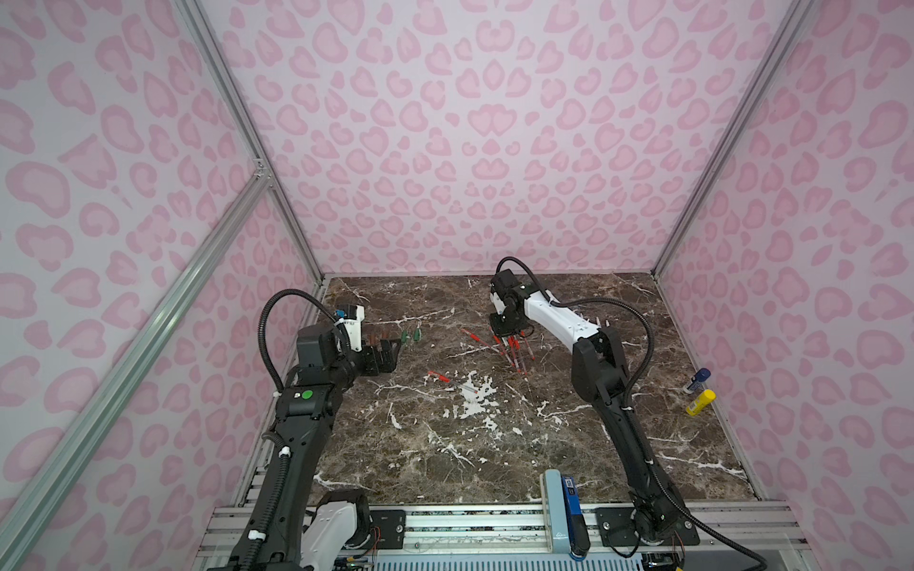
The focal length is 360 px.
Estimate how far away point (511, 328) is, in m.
0.95
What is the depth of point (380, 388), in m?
0.96
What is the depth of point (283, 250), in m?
1.07
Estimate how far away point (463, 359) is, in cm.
101.9
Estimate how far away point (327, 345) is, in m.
0.59
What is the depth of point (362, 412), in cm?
92.2
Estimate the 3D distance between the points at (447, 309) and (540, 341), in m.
0.31
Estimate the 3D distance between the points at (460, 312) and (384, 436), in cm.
43.0
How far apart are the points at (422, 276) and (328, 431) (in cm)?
75.3
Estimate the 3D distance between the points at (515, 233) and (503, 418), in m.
0.58
